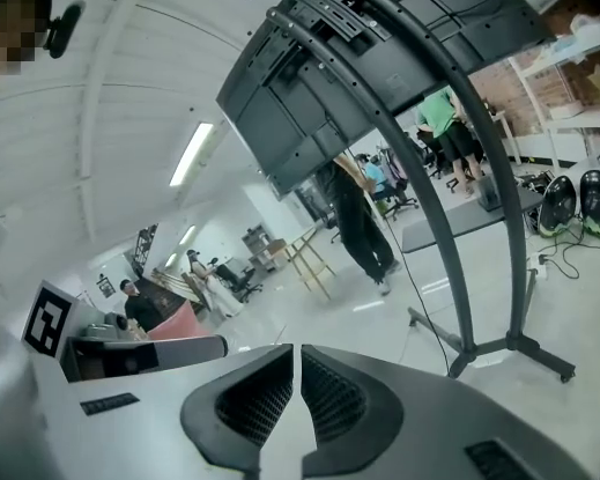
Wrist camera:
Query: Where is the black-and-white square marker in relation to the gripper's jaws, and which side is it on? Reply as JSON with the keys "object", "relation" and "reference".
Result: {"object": "black-and-white square marker", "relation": "to the left of", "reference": "gripper jaws"}
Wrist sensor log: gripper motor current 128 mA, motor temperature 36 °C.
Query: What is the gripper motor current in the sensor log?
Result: 128 mA
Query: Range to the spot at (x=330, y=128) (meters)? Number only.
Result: 0.53
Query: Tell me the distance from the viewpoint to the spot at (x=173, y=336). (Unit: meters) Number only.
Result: 1.46
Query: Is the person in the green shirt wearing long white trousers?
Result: No, the person in the green shirt is wearing dark shorts.
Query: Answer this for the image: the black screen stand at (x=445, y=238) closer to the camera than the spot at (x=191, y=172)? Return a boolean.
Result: True
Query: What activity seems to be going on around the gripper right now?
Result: The open gripper is being held up in a busy workspace, with no object in its jaws, while people stand and sit around the room.
